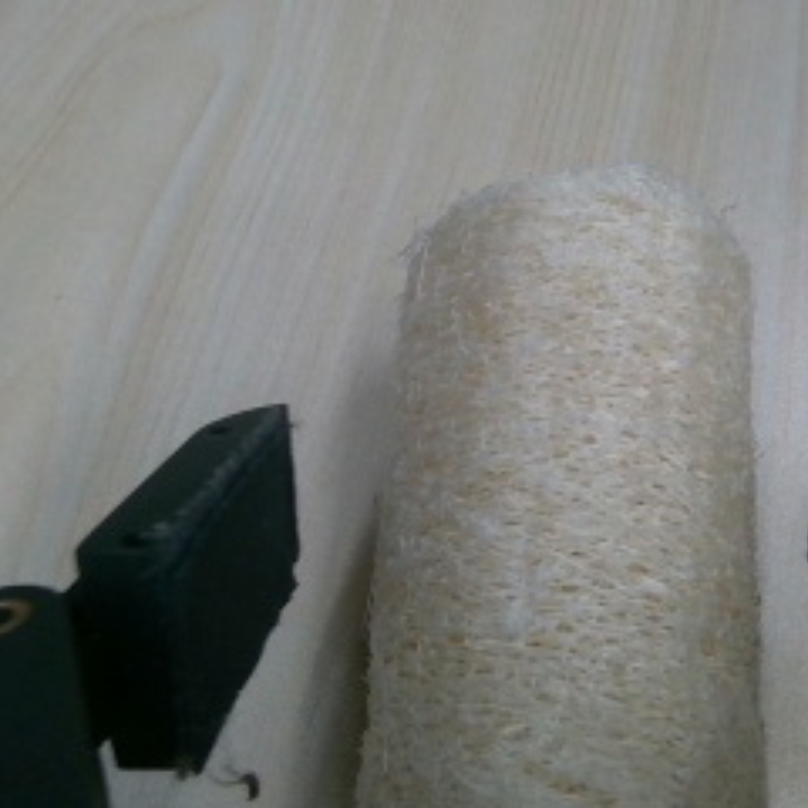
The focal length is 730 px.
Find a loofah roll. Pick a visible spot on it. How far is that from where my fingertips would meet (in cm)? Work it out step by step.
Where the fingertips would meet: pixel (554, 453), depth ≈ 11.4 cm
Loofah roll: pixel (563, 675), depth ≈ 6.9 cm
Ahead = object depth − fingertip depth = 6.9 − 11.4 = -4.5 cm
Right of the fingertips ≈ -0.3 cm
Down from the fingertips ≈ 1.8 cm
Total distance = √(ahead² + right² + down²) = √((-4.5)² + (-0.3)² + 1.8²) = 4.9 cm
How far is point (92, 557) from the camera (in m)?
0.062
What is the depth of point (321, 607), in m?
0.118
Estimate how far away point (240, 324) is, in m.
0.137
